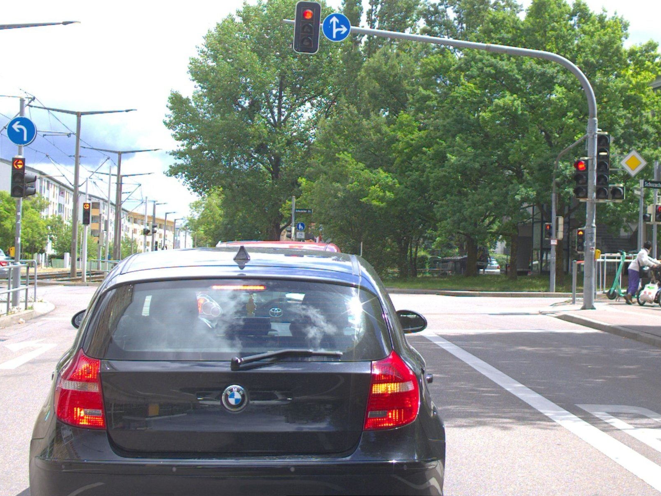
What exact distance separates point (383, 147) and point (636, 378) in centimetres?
5610

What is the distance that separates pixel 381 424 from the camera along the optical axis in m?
5.42

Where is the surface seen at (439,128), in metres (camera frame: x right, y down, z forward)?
(5.23, -5.67, 67.85)

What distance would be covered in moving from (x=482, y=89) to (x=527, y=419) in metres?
50.1

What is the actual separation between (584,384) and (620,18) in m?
48.6

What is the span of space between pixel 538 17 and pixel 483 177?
9.12m

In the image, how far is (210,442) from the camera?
17.3 feet

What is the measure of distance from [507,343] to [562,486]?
470 inches

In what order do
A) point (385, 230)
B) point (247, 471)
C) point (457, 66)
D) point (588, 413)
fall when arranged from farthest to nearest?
point (385, 230), point (457, 66), point (588, 413), point (247, 471)

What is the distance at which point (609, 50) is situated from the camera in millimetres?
56829

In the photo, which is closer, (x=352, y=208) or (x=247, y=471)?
(x=247, y=471)

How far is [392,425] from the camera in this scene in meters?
5.43

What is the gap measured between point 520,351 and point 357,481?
13992 mm

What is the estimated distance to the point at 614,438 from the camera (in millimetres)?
10777

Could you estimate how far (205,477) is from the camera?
5265 millimetres

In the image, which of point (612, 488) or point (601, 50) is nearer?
point (612, 488)

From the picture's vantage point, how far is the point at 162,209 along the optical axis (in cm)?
6682

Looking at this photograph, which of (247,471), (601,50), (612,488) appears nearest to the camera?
(247,471)

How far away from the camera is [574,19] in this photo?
58854mm

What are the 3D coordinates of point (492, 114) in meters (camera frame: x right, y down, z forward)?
(6.77, -5.54, 59.21)

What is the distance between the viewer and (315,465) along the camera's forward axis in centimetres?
530

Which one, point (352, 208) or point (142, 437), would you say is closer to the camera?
point (142, 437)

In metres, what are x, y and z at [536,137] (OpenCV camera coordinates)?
(9.09, -4.86, 62.62)
